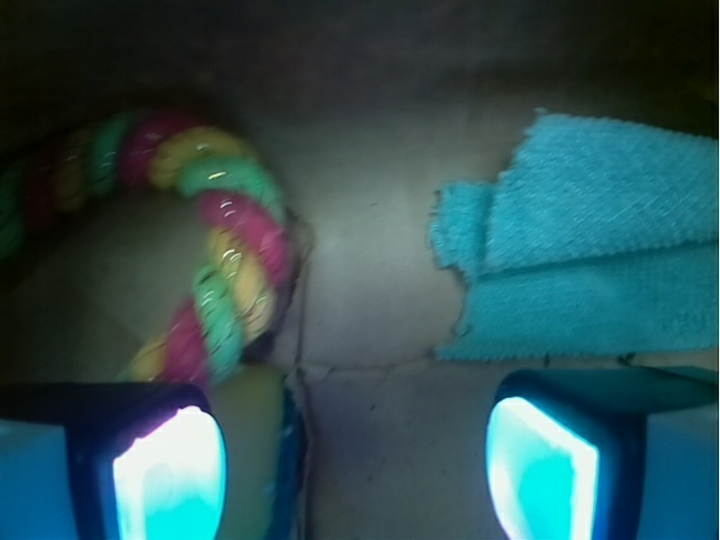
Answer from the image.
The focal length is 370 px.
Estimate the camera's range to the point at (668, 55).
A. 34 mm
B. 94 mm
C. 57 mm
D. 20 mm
B

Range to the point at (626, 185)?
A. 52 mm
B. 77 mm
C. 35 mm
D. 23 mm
B

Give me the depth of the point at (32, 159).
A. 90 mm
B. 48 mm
A

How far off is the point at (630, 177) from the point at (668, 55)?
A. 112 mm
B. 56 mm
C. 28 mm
B

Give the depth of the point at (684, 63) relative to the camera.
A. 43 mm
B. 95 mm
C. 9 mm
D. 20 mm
B

